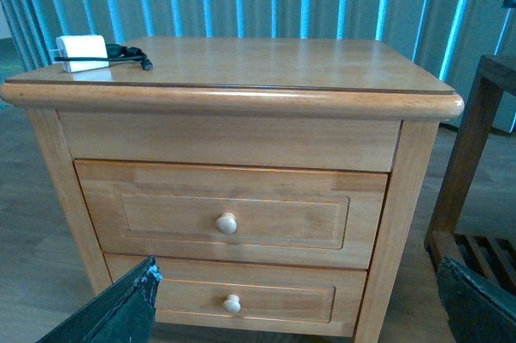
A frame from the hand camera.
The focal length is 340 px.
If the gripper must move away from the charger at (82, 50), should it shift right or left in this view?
Right

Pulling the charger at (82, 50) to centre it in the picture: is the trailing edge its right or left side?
Left

